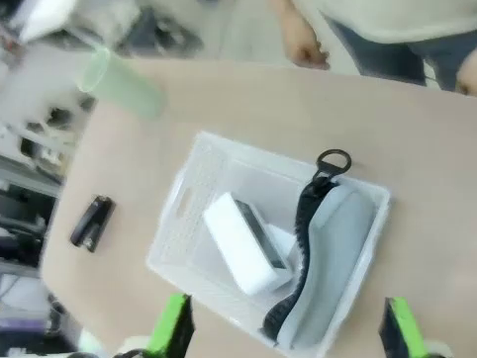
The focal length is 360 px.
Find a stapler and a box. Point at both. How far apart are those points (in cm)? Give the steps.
Stapler: pixel (93, 223), depth ≈ 65.9 cm
Box: pixel (240, 245), depth ≈ 43.4 cm
Difference across the image ≈ 31.6 cm
Depth difference = 65.9 - 43.4 = 22.5 cm
Distance = √(difference across the image² + depth difference²) = √(31.6² + 22.5²) = 38.8 cm
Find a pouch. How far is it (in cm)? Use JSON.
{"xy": [334, 245], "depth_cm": 37.9}
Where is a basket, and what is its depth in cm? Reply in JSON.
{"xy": [175, 237], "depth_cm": 52.3}
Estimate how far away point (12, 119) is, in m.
3.232
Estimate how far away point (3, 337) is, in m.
1.593
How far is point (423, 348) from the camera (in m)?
0.099
